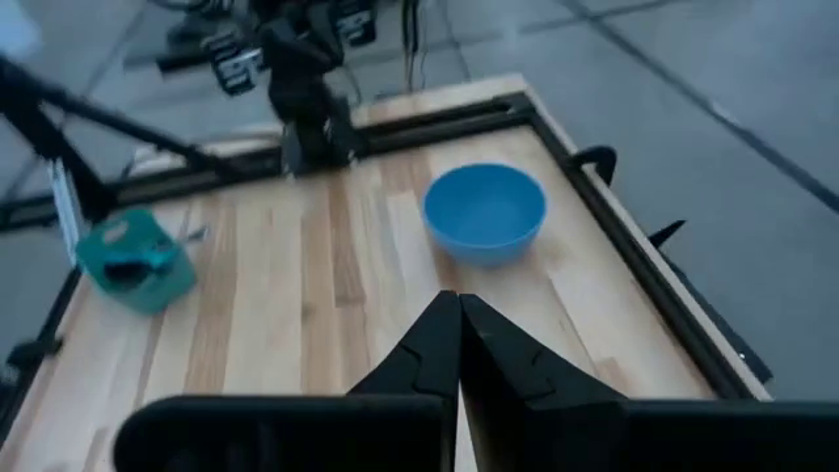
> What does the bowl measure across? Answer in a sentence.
That'd be about 148 millimetres.
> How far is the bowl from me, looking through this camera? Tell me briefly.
592 millimetres from the camera.
